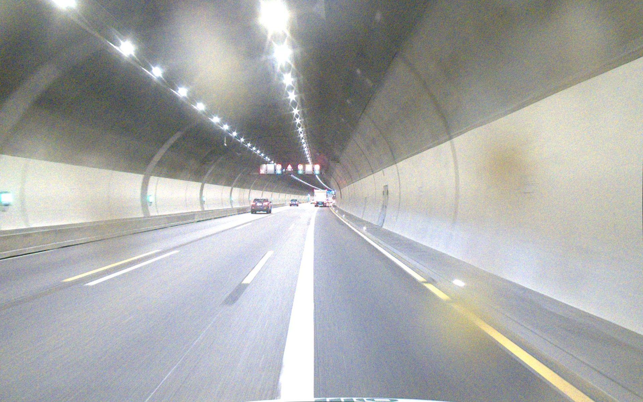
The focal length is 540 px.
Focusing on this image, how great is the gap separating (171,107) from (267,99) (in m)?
6.79

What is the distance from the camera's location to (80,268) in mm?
12158

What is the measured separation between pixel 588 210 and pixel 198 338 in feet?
18.3

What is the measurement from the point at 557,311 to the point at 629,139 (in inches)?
88.8

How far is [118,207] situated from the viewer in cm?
3537

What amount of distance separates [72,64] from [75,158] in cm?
802

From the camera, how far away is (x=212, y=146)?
52.8 meters

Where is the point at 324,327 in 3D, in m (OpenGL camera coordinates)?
(-0.03, -1.51, -6.62)

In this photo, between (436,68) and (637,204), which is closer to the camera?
(637,204)

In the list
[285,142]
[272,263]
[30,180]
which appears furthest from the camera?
[285,142]

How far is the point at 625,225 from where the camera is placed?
6717 mm

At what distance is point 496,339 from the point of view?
20.1 ft

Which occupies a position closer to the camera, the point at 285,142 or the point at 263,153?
the point at 285,142

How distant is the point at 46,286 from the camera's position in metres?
9.62

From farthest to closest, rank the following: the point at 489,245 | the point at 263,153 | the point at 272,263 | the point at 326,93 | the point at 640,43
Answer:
the point at 263,153 → the point at 326,93 → the point at 272,263 → the point at 489,245 → the point at 640,43

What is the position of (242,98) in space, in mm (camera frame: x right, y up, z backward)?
(-5953, 6608, -38038)

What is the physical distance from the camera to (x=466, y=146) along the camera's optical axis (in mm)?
13531

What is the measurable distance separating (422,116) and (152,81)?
1636 cm

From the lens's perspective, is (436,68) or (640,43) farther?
(436,68)

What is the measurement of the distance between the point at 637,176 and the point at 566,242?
1.83 m

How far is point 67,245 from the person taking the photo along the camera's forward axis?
16.1 metres

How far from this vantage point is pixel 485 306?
765 centimetres

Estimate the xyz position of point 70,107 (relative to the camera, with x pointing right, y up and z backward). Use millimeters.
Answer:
(-11526, 3891, -24349)
